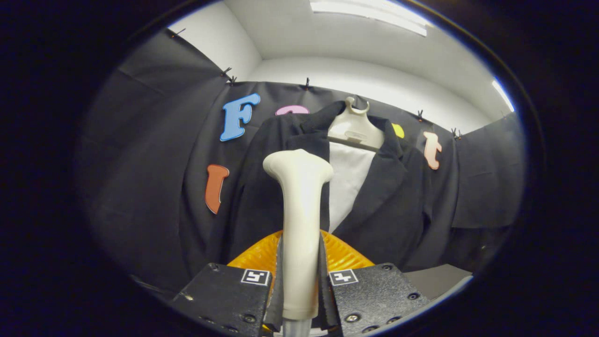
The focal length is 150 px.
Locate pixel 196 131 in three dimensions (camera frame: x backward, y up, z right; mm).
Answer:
(-685, 260, -623)

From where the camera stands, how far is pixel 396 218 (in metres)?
0.215

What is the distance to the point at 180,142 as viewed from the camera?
0.585 m

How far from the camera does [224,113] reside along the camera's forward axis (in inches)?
32.71

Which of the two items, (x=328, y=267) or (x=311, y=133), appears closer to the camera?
(x=328, y=267)

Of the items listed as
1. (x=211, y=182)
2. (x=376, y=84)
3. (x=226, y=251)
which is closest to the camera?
(x=226, y=251)

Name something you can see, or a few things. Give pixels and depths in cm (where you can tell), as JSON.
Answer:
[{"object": "dark jacket", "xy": [393, 201], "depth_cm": 22.2}, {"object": "cream garment steamer", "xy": [299, 220], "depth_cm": 11.5}, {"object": "pale hanger", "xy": [354, 128]}]

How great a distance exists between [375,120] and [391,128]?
0.049 metres

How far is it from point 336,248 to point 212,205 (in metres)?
0.818

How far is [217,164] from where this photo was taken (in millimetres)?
750

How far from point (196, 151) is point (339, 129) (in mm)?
789

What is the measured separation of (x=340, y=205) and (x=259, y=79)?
145.2cm

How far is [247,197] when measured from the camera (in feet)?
0.764

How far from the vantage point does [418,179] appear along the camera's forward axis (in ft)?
0.799

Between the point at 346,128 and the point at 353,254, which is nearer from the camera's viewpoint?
the point at 353,254

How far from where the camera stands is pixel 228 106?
826 mm

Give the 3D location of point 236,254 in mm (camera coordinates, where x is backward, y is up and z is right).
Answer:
(-200, -165, -115)

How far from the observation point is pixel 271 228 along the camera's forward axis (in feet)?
0.704
